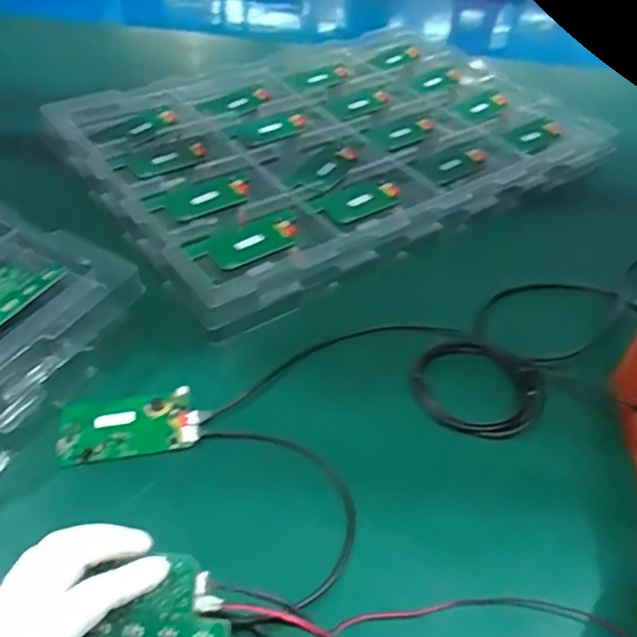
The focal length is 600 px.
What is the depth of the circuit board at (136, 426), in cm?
51.8
